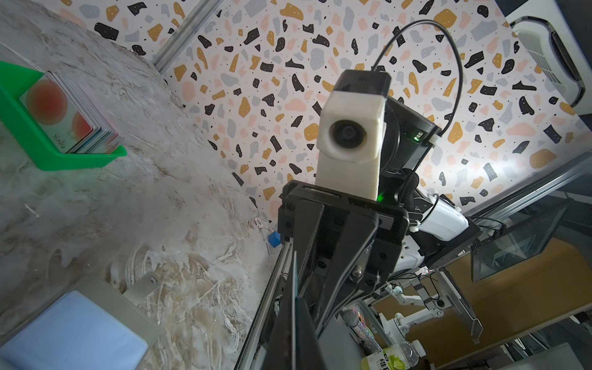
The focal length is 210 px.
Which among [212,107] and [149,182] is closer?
[149,182]

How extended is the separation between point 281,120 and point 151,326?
2.066ft

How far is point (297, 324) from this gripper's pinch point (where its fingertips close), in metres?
0.019

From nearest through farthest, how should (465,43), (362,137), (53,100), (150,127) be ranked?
(362,137), (53,100), (150,127), (465,43)

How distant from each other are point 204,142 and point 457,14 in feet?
2.797

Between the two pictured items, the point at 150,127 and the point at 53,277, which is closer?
the point at 53,277

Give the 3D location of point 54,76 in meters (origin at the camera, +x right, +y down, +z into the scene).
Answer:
(-0.317, -0.148, 0.278)

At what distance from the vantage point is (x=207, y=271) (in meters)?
0.377

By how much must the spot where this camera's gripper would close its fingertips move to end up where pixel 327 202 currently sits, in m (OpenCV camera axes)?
(0.029, -0.045, 0.070)

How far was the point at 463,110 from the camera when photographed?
0.666 metres

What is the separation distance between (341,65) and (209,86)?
45.3 centimetres

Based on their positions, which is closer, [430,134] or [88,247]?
[430,134]

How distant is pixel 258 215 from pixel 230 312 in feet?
1.123

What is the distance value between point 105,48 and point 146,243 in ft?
1.635

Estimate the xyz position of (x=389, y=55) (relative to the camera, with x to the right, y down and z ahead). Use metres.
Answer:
(0.312, -0.416, 0.665)

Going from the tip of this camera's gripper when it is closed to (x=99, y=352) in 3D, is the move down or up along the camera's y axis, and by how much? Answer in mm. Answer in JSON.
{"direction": "down", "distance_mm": 90}

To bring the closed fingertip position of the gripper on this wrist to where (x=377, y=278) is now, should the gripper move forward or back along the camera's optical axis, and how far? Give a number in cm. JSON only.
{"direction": "forward", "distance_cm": 7.7}

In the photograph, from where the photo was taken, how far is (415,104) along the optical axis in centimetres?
68.1

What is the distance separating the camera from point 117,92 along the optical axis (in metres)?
0.448

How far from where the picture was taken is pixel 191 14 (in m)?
0.652

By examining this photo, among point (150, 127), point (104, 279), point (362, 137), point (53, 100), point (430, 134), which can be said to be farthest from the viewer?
point (150, 127)

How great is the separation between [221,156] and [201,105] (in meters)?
0.180

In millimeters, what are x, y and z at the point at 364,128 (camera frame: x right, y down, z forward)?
(40, -35, 117)

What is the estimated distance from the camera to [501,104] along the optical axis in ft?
2.137

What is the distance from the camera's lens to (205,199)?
0.492m

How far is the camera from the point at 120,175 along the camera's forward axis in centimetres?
33.9

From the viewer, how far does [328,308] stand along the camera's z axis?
117 millimetres
